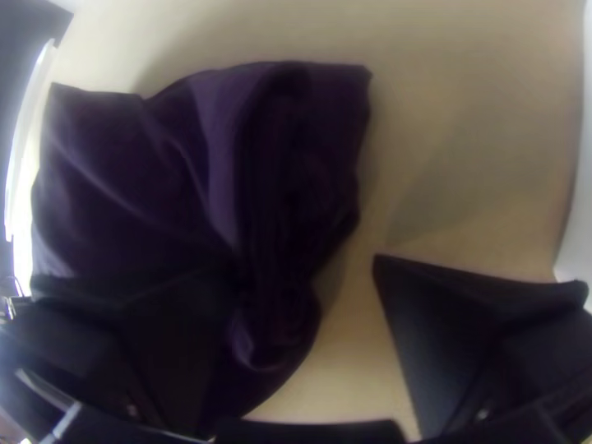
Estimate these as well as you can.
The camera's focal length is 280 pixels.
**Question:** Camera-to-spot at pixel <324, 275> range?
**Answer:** 131 mm

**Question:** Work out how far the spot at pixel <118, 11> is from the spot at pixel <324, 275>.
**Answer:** 421 mm

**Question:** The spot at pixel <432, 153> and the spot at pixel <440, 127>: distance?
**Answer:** 13 mm

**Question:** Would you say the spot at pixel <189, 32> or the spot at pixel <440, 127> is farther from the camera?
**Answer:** The spot at pixel <189, 32>

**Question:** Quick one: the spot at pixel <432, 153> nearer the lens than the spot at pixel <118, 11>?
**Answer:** Yes

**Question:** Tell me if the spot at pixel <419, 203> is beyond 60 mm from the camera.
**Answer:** Yes

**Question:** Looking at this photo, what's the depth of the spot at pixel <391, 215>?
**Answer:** 122 mm

